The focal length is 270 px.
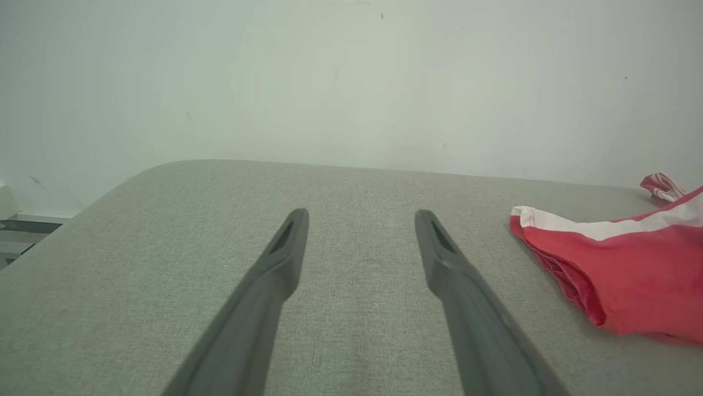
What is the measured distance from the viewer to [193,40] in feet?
1.71

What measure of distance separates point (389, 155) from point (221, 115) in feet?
1.31

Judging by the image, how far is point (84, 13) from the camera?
490 millimetres

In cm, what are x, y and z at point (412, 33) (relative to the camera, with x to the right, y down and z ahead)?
(12.6, -35.2, 52.5)

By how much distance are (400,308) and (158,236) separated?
0.26 metres

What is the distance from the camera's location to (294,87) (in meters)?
0.57

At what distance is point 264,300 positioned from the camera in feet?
0.24

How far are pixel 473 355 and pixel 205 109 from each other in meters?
0.68

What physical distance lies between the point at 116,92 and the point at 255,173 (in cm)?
44.7

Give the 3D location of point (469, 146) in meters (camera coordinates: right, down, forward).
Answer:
(0.292, -0.154, 0.641)

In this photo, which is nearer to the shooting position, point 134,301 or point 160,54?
point 134,301

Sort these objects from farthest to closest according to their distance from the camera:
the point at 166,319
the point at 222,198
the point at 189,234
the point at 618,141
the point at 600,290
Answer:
1. the point at 618,141
2. the point at 222,198
3. the point at 189,234
4. the point at 600,290
5. the point at 166,319

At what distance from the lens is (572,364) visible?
0.19 m

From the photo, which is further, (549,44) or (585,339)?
(549,44)

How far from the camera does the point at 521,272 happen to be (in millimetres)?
261

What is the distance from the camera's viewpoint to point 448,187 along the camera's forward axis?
0.41m

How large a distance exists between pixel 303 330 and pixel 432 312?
10.6 cm

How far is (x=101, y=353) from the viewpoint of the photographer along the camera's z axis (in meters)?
0.18

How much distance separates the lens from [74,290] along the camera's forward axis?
0.718 ft

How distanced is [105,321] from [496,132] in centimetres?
74.1

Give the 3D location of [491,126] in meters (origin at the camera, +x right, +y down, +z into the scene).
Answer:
(0.334, -0.196, 0.618)

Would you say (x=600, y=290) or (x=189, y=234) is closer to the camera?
(x=600, y=290)

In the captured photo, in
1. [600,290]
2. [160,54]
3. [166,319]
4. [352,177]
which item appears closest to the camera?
[166,319]
